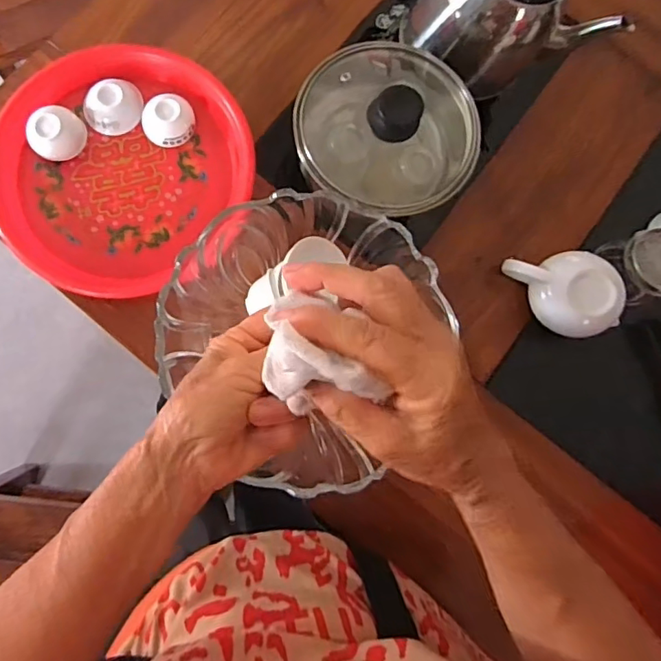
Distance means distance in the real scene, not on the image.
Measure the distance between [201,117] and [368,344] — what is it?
38.6cm

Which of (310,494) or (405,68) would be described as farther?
(405,68)

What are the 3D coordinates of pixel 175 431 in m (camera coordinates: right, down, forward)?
(-0.084, 0.052, 0.287)

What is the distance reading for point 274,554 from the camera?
435 mm

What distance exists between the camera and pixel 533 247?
57.9 centimetres

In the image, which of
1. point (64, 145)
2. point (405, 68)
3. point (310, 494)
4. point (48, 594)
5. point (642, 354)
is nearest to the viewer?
point (48, 594)

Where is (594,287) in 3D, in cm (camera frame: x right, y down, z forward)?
(22.8, -4.4, 53.4)

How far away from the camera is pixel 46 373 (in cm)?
115.8

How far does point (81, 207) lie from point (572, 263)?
0.472 metres

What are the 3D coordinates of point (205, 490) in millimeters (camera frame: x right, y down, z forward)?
(-73, 87, 311)

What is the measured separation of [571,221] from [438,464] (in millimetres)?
401

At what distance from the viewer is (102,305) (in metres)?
0.491

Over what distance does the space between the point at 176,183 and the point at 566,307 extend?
385 mm

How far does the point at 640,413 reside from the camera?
0.603m

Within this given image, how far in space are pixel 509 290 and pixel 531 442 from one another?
14.1 centimetres

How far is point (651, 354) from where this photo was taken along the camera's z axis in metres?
0.595

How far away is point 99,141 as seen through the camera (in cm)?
50.4

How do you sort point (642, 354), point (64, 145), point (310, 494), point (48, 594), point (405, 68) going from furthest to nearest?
point (642, 354), point (405, 68), point (64, 145), point (310, 494), point (48, 594)

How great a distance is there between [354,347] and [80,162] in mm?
399

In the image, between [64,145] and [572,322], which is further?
[572,322]

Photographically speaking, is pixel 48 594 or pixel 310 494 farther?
pixel 310 494

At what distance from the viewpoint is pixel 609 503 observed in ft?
1.867

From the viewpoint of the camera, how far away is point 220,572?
42.1cm
